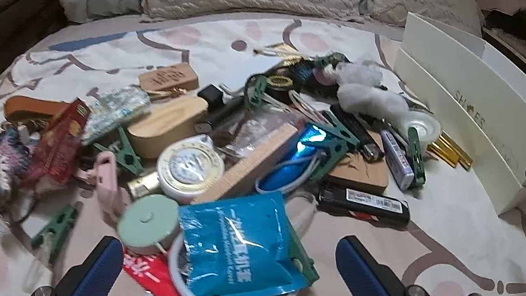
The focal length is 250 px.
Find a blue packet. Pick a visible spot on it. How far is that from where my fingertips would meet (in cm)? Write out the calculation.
Where the fingertips would meet: at (226, 232), depth ≈ 13.1 cm
Blue packet: at (237, 241), depth ≈ 13.7 cm
Ahead = object depth - fingertip depth = 13.7 - 13.1 = 0.6 cm
Right of the fingertips ≈ 0.6 cm
Down from the fingertips ≈ 0.7 cm
Total distance = sqrt(ahead^2 + right^2 + down^2) = sqrt(0.6^2 + 0.6^2 + 0.7^2) = 1.1 cm
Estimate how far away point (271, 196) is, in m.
0.156
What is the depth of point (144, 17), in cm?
62.0
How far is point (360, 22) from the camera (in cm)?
60.9
